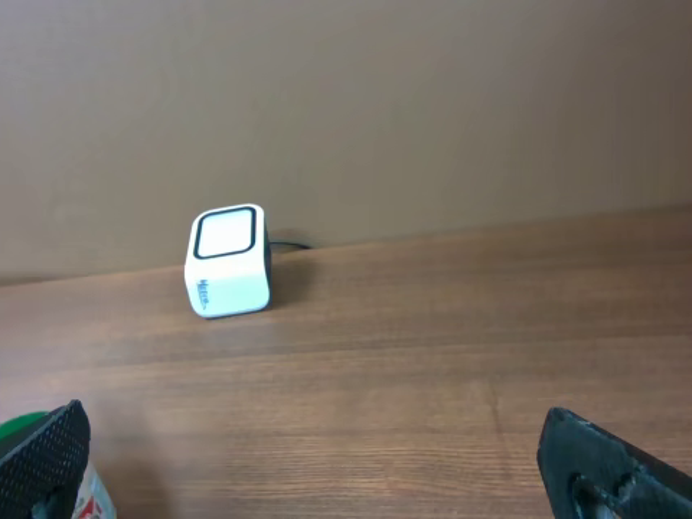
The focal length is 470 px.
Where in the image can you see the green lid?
(9, 430)

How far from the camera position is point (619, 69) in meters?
0.53

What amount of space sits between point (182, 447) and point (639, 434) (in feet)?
1.03

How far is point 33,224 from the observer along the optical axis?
0.65m

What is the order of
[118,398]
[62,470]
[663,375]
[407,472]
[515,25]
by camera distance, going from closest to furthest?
[62,470], [407,472], [663,375], [118,398], [515,25]

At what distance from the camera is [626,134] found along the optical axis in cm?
56.5

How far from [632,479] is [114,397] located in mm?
436

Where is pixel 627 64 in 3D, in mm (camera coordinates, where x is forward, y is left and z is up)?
(530, -308, 214)

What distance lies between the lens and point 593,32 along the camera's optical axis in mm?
517

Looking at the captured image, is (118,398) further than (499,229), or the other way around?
(499,229)

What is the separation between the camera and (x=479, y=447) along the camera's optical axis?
31.4 centimetres

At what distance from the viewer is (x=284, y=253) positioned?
0.64 m

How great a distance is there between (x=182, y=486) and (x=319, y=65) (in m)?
0.45

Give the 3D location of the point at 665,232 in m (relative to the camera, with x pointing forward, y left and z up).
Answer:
(0.543, -0.355, 0.030)

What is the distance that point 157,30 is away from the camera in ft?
1.74

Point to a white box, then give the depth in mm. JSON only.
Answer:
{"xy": [229, 260], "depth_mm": 499}

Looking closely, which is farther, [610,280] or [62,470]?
[610,280]

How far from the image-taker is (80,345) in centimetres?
50.4

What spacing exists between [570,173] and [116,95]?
0.57 m
